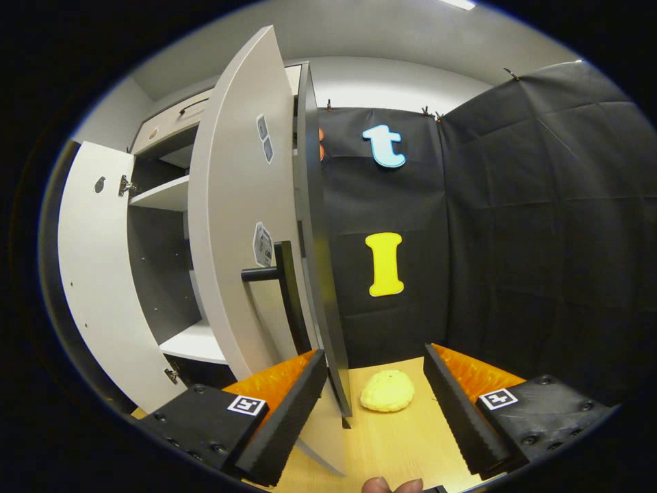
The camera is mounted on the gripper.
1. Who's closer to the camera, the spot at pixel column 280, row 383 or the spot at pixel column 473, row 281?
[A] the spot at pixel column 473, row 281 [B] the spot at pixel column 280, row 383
[B] the spot at pixel column 280, row 383
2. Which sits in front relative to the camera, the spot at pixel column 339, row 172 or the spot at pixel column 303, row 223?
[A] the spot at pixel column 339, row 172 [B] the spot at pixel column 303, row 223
[B] the spot at pixel column 303, row 223
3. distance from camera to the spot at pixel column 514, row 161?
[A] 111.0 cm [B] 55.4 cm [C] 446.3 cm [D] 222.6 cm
[B] 55.4 cm
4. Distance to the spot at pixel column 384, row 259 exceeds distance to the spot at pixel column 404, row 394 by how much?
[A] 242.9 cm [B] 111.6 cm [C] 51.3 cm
[C] 51.3 cm
